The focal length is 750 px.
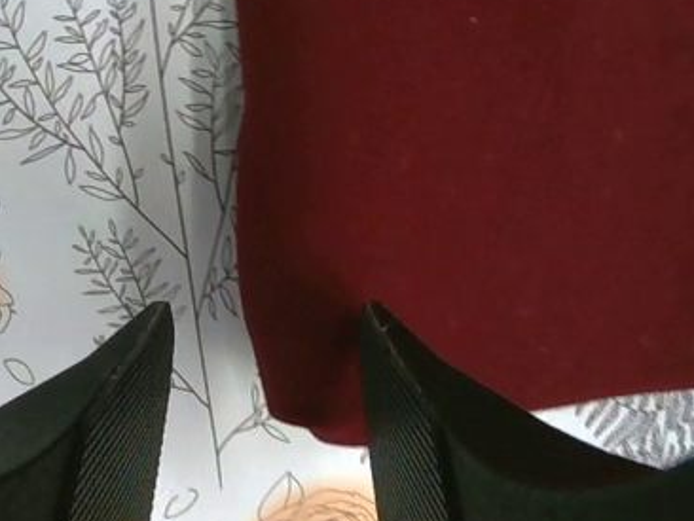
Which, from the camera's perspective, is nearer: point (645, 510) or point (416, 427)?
point (645, 510)

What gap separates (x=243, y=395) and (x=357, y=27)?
3.63 inches

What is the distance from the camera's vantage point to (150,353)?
117 millimetres

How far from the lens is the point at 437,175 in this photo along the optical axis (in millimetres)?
166

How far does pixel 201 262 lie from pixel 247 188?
0.023 m

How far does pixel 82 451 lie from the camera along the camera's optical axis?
0.078 metres

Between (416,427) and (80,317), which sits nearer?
(416,427)

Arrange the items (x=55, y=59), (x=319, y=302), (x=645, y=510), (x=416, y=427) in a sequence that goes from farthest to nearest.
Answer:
(x=319, y=302) → (x=55, y=59) → (x=416, y=427) → (x=645, y=510)

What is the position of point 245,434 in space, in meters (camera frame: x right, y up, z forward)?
(-0.026, -0.044, 0.189)

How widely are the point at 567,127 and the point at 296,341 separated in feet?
0.251

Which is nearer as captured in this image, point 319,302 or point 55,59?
point 55,59

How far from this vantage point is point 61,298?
165 mm

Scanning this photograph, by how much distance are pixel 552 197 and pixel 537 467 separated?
110 mm

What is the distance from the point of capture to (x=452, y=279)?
174 millimetres

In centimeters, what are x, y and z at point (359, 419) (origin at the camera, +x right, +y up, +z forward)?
(0.3, -3.7, 17.9)

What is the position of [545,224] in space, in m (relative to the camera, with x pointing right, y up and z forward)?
(0.045, 0.008, 0.175)

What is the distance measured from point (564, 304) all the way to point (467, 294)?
0.081 ft

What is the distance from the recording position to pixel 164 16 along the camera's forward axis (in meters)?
0.149

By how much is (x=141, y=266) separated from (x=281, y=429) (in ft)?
0.187

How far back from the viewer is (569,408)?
0.697 ft

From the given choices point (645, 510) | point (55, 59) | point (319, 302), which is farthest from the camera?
point (319, 302)

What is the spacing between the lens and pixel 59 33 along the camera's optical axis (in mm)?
145

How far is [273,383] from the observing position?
170 mm
